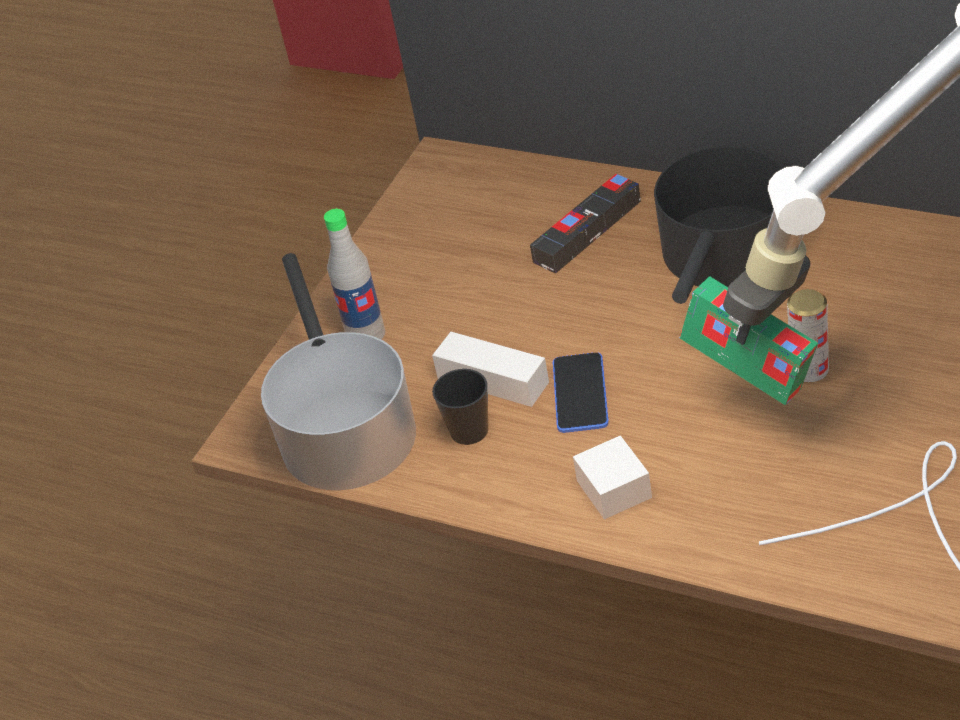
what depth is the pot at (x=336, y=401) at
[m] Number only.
2.59
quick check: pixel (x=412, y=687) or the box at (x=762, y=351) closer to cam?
box at (x=762, y=351)
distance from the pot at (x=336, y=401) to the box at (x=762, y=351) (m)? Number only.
0.65
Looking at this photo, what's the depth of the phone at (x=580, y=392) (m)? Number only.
2.52
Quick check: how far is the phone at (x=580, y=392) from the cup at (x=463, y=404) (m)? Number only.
0.17
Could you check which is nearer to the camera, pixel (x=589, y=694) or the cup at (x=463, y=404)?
cup at (x=463, y=404)
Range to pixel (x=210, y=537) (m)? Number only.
3.61
